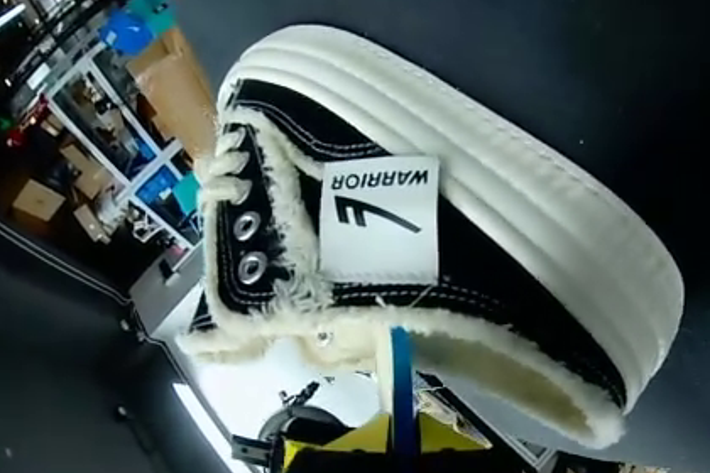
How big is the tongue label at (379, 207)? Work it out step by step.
Actual size: about 3.5 cm
Edge pixels: (379, 157), (379, 282)
Apparent size = 282 - 157 = 125 px
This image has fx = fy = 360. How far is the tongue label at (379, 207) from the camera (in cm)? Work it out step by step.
Depth = focal length * actual size / apparent size = 360 * 3.5 / 125 = 10.1 cm
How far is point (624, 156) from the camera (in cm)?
7.2
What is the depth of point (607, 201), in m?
0.083
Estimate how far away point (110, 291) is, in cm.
297.1
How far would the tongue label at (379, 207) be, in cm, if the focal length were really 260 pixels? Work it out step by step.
Depth = focal length * actual size / apparent size = 260 * 3.5 / 125 = 7.3 cm
